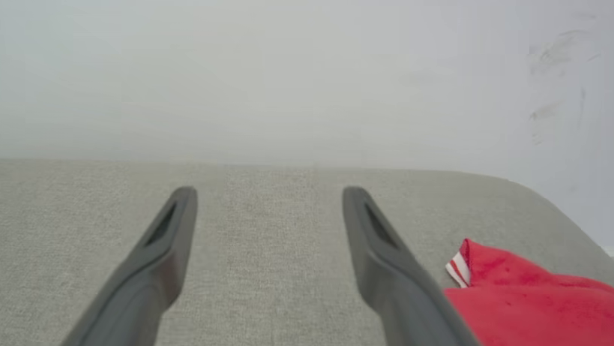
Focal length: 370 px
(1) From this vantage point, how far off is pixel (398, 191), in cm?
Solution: 41 centimetres
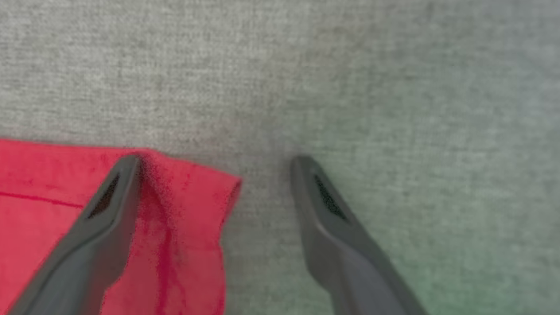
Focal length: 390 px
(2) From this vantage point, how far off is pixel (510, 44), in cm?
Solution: 9 centimetres
